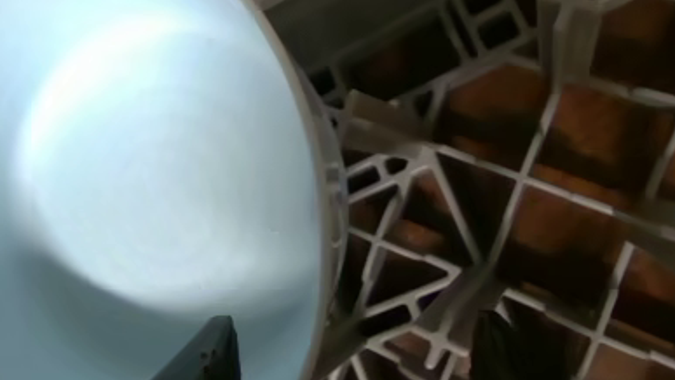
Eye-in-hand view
Distance of the bowl at (72, 140) from camera < 10 inches?
A: Yes
B: No
A
Distance of the spot at pixel (117, 156) from camera < 10 inches?
A: Yes
B: No
A
Distance of the spot at pixel (363, 46) from camera < 4 inches?
A: No
B: Yes
A
Distance of the spot at pixel (386, 227) from camera < 20 inches?
A: Yes
B: No
A
